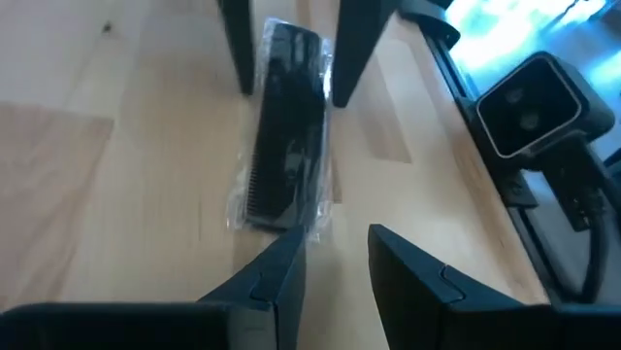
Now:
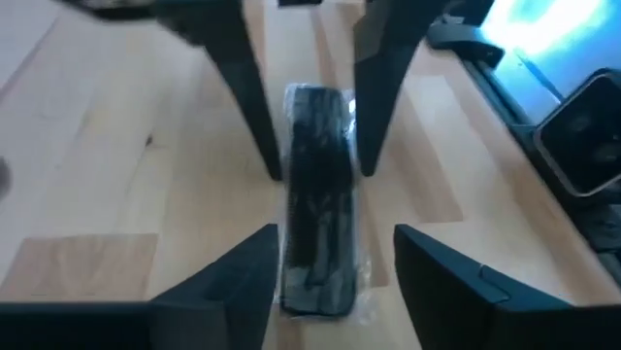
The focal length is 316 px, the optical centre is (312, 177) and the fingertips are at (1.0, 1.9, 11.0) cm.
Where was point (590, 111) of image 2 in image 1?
[524, 85]
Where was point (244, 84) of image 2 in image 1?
out of view
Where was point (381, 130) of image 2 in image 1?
[357, 74]
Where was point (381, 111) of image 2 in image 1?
[359, 58]
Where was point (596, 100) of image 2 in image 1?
[530, 77]
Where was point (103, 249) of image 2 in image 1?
[48, 122]
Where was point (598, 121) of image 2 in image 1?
[528, 95]
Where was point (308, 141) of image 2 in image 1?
[282, 73]
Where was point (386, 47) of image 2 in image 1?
out of view
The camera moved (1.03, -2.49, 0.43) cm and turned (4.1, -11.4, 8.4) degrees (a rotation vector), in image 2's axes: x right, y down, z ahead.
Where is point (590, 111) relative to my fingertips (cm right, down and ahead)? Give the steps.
Match in image 1: (524, 85)
Lens distortion: small
Corrected for the turn = (524, 85) rotated by (-4.1, 11.4, -8.4) degrees = (606, 57)
Parallax in y = 57 - 111 = -54 px
Pixels from centre = 57 - 177 = -120 px
Depth = (focal length × move down - pixels from centre × move ahead) / parallax = (316 × (-2.49) - (-120) × 0.43) / (-54) = (-786.84 - (-51.6)) / (-54) = -735.24 / (-54) = 13.6 cm
Right of the camera ≈ 12.2 cm
Down from the camera ≈ -2.9 cm
From the fingertips = (right, down, depth) - fingertips = (12.2, -2.9, 13.6) - (1.0, 1.9, 11.0) = (11.2, -4.8, 2.6) cm
Would the fingertips close on that exact spot? no
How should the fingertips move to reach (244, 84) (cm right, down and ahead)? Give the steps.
Match in image 1: out of view, so can't triangulate
Estimated depth ≈ 12.2 cm
Right of the camera = (x - centre x) × depth / focal length = (244 - 312) × 12.2 / 316 = -2.6 cm
Down from the camera = (y - centre y) × depth / focal length = (84 - 177) × 12.2 / 316 = -3.6 cm
From the fingertips = (right, down, depth) - fingertips = (-2.6, -3.6, 12.2) - (1.0, 1.9, 11.0) = (-3.6, -5.5, 1.2) cm
Would the fingertips close on that exact spot? no
